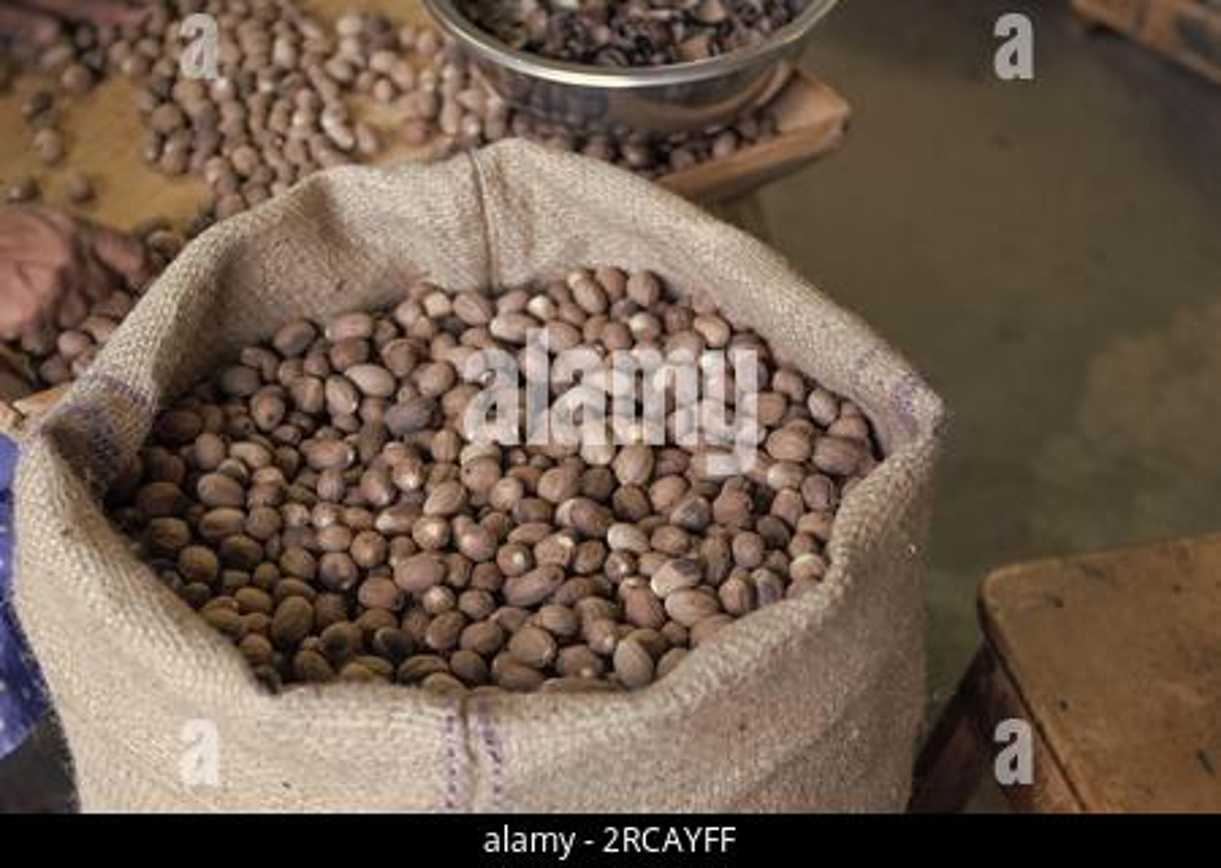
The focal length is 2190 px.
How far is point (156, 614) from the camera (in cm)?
112.4
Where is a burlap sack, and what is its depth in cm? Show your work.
Position in the image: (432, 747)
Endpoints: (17, 503), (913, 568)
Apparent size = √((913 − 17)² + (568 − 503)²) = 898 px
Real size ≈ 48.0 cm
Depth = focal length × real size ÷ apparent size = 2190 × 48.0 ÷ 898 = 117.1 cm
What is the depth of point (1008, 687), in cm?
135.2
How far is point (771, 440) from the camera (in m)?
1.308
